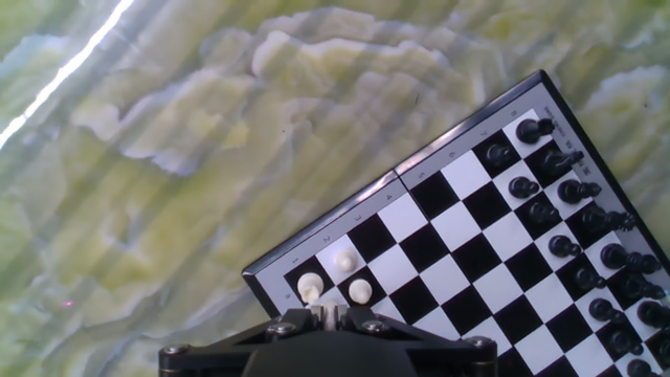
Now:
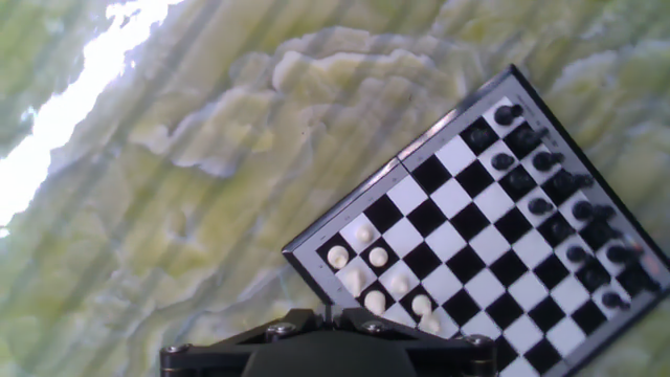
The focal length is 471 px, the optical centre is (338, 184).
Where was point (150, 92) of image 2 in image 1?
[102, 64]
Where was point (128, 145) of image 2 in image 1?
[69, 126]
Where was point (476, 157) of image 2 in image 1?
[491, 179]
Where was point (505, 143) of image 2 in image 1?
[527, 166]
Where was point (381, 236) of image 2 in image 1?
[366, 265]
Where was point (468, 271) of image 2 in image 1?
[469, 319]
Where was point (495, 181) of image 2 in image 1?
[511, 211]
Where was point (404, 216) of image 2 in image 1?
[397, 243]
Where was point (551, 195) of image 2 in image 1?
[577, 234]
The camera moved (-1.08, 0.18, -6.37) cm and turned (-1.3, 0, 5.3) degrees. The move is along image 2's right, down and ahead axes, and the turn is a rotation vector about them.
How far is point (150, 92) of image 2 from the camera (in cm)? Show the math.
Match in image 1: (102, 64)
Lens distortion: small
Without the rotation = (102, 64) rotated by (1.3, 0, -5.3) degrees = (90, 75)
Shift in x = 90 − 150 = -60 px
Pixels from centre = 90 − 338 = -248 px
Depth = (focal length × move right − pixels from centre × move ahead) ÷ shift = (471 × (-1.08) − (-248) × (-6.37)) ÷ (-60) = (-508.68 − 1579.76) ÷ (-60) = -2088.44 ÷ (-60) = 34.8 cm
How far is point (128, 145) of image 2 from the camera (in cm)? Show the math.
Match in image 1: (69, 126)
Lens distortion: small
Without the rotation = (69, 126) rotated by (1.3, 0, -5.3) degrees = (64, 140)
Shift in x = 64 − 128 = -64 px
Pixels from centre = 64 − 338 = -274 px
Depth = (focal length × move right − pixels from centre × move ahead) ÷ shift = (471 × (-1.08) − (-274) × (-6.37)) ÷ (-64) = (-508.68 − 1745.38) ÷ (-64) = -2254.06 ÷ (-64) = 35.2 cm
